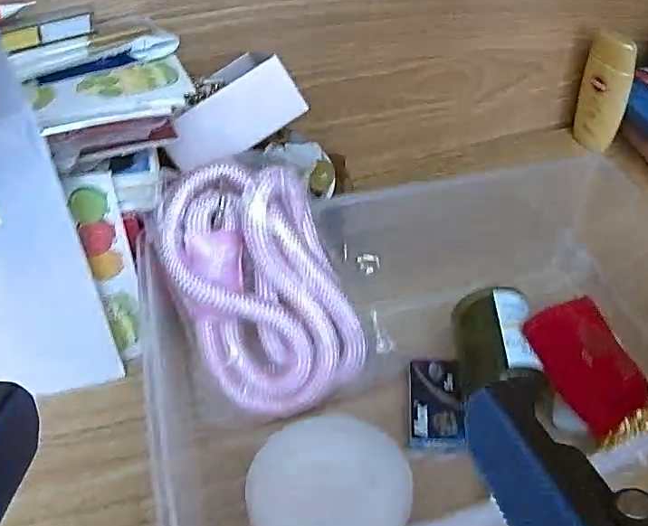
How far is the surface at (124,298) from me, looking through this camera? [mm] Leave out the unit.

249

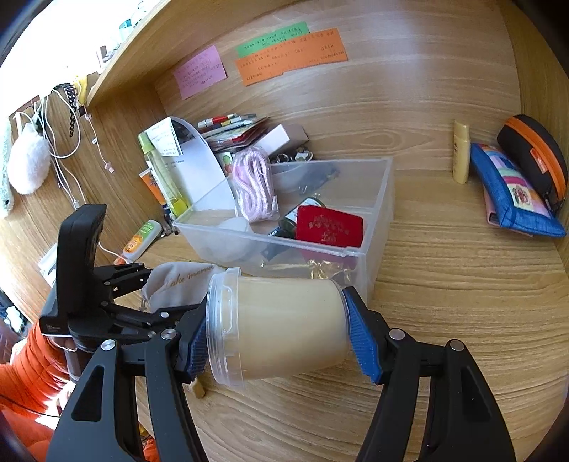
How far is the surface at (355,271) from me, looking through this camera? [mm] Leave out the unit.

151

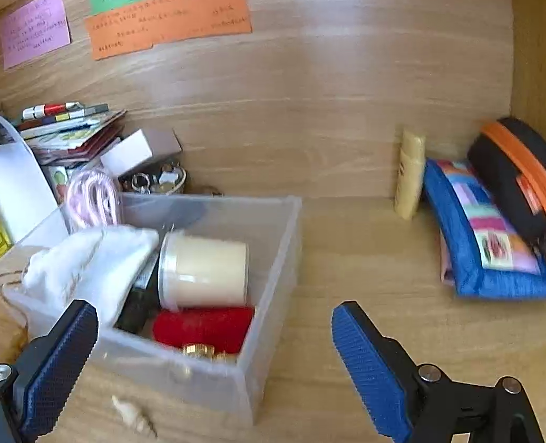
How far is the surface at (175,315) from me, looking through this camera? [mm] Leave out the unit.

233

